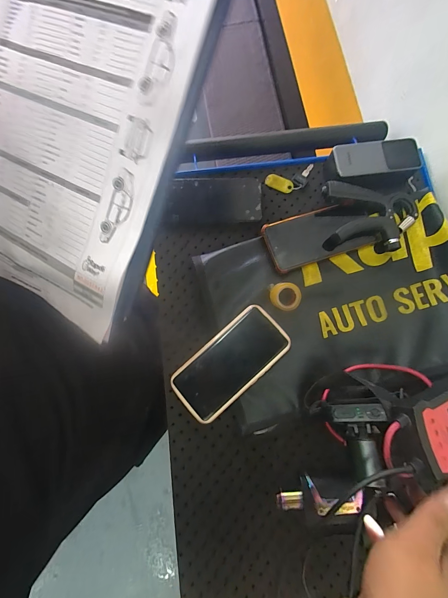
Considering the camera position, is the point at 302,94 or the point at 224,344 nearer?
the point at 224,344

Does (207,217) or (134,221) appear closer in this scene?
(134,221)

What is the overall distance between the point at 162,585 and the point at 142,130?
159.8 cm

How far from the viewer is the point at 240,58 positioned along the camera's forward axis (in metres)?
1.13

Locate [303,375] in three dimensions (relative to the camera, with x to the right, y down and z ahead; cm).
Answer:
(11.2, 10.7, 40.1)

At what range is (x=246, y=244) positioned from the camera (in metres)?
0.44

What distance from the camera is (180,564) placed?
373 mm

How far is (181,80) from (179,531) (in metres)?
0.50

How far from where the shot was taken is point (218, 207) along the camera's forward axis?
45.4 cm

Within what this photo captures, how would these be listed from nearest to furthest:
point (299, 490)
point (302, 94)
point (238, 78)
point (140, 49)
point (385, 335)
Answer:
1. point (140, 49)
2. point (299, 490)
3. point (385, 335)
4. point (302, 94)
5. point (238, 78)

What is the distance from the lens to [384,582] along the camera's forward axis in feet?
0.70

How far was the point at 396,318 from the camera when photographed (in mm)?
423

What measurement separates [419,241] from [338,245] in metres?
0.13

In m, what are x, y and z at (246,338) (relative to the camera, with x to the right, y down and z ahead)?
(0.032, 0.056, 0.405)

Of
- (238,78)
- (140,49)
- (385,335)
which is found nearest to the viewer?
(140,49)

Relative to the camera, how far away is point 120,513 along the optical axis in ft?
4.21

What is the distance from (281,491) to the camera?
37.3 cm

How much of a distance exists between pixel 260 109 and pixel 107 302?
1216mm

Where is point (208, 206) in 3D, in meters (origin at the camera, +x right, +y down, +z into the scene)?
(-0.026, -0.149, 0.455)

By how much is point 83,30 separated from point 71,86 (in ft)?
0.14

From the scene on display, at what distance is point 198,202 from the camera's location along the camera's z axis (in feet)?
1.50

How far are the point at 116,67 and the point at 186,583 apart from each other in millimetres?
564

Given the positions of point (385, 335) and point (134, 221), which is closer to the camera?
point (134, 221)
